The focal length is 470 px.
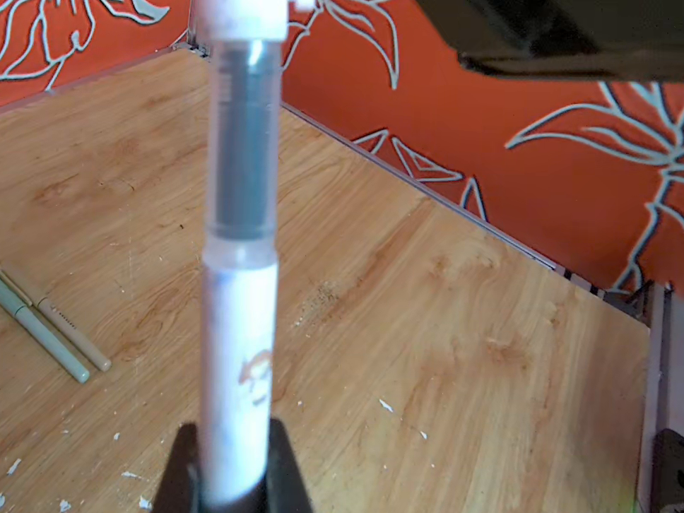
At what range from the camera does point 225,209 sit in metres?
0.066

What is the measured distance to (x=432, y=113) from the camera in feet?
2.295

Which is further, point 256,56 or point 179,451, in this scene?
point 179,451

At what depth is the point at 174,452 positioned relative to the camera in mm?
85

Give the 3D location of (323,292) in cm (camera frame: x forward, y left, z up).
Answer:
(49.7, 2.2, -3.2)

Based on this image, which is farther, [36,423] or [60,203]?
[60,203]

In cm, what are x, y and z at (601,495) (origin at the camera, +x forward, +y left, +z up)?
(46.5, -19.0, -16.8)

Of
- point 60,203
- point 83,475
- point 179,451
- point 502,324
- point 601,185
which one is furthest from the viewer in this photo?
point 601,185

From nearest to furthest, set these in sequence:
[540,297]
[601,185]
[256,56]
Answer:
[256,56] → [540,297] → [601,185]

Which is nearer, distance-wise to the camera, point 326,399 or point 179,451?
point 179,451

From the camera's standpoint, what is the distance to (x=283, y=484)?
8.3 centimetres

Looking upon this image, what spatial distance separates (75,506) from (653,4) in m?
0.368

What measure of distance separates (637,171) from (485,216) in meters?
0.176

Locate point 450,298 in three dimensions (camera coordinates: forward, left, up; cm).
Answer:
(55.3, -10.5, -3.7)

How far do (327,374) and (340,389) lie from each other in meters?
0.015

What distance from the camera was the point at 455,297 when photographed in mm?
558

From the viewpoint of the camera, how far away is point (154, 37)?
704 mm

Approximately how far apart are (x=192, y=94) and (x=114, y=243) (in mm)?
297

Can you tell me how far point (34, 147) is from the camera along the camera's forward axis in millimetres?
479

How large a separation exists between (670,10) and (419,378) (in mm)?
424

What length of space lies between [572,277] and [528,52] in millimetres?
659

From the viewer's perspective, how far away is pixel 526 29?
0.093m

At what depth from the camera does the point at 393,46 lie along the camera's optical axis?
67.1cm
